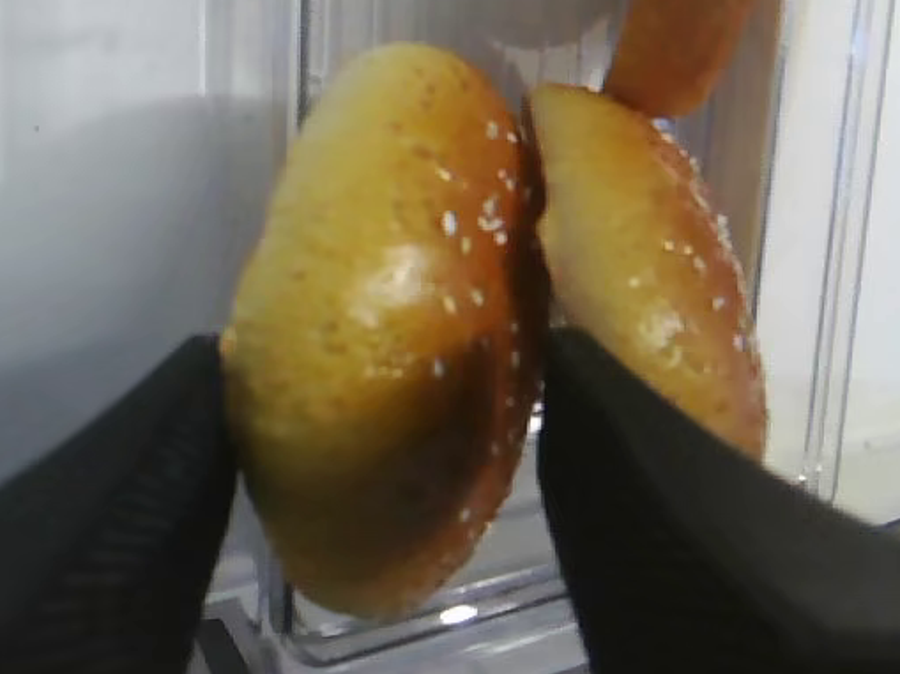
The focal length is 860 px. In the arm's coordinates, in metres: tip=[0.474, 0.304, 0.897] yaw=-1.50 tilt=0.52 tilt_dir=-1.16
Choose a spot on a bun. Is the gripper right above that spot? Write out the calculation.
Bun: at (384, 354)
Going straight down, the gripper lands at: (387, 426)
Gap right in the picture ≈ -0.006 m
Gap up in the picture ≈ 0.015 m
Picture right, in the arm's axes = (cos(yaw), sin(yaw)) = (cos(-1.50), sin(-1.50)) = (0.071, -0.997)
Picture up, in the arm's axes = (-sin(yaw), cos(yaw)) = (0.997, 0.071)
Move = gap right × picture right + gap up × picture up = -0.006 × (0.071, -0.997) + 0.015 × (0.997, 0.071) = (0.015, 0.007) m
Target = tip + move = (0.474, 0.304) + (0.015, 0.007) = (0.489, 0.311) m
Distance to move = √(0.015² + 0.007²) = 0.017 m
Lined up (within 0.02 m)? 0.017 < 0.02, so yes
